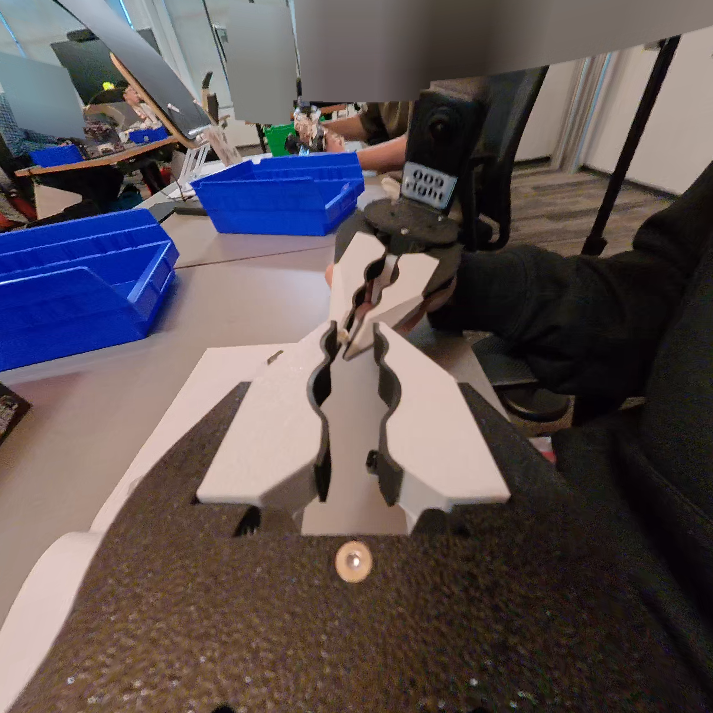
Depth to the point at (622, 542), please. Give it in cm. Don't use digits. Nineteen centimetres.
Depth to the point at (144, 91), please. Give it in cm. Don't use digits. Seventy-five centimetres.
Depth to the point at (592, 115), please. Give it in cm. Don't use digits. Two hundred seventy centimetres.
